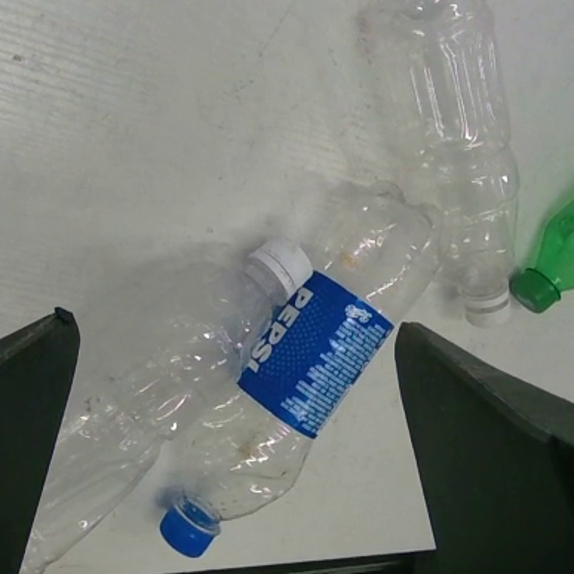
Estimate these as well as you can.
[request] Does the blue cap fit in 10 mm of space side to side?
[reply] No.
